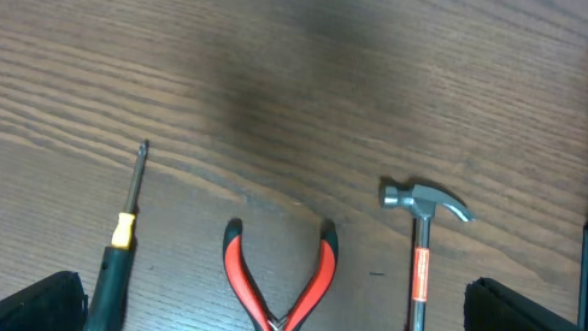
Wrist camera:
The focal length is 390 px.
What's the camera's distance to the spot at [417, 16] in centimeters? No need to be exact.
32 cm.
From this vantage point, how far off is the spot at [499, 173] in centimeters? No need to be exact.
30 cm.
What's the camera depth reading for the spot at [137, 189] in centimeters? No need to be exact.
I'd estimate 27 cm.
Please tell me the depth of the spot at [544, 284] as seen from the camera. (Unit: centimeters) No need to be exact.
29 cm from the camera.
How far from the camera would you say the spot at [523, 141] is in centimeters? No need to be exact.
Close to 31 cm.
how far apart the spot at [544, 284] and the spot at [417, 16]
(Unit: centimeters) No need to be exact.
Roughly 22 cm in a straight line.
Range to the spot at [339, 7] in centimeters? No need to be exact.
Roughly 31 cm.
